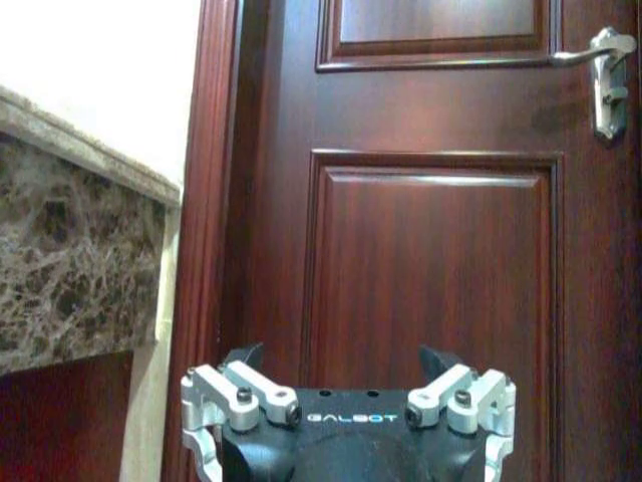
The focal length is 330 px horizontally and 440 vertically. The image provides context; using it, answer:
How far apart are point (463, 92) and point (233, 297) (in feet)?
1.64

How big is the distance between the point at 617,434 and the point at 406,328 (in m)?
0.33

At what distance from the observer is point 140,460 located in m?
0.54

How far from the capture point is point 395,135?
612 millimetres

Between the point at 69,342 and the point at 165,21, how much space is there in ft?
1.35

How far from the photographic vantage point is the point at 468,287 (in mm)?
567

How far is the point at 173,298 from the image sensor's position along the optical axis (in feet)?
1.82

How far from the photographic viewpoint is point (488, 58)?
23.52 inches

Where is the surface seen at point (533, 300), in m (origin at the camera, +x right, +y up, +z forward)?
(0.346, -0.072, 0.548)

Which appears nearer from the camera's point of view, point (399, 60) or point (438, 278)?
point (438, 278)

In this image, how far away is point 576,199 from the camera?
0.55 m

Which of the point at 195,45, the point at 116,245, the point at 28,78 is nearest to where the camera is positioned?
the point at 28,78

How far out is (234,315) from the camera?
1.898 feet

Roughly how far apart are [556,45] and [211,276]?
0.67m

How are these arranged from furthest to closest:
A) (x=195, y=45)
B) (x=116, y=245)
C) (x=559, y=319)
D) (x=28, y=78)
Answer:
(x=195, y=45) > (x=559, y=319) > (x=116, y=245) > (x=28, y=78)

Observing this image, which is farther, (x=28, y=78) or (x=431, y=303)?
(x=431, y=303)

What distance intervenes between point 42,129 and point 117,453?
0.39 meters

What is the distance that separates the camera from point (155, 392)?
21.47 inches

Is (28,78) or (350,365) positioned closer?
(28,78)

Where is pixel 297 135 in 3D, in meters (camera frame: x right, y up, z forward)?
(-0.056, 0.159, 0.642)

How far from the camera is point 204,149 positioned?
0.56 metres

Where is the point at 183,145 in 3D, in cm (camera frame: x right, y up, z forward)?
(-24.9, 12.8, 56.9)

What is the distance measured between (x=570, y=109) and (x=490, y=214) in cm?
19.0
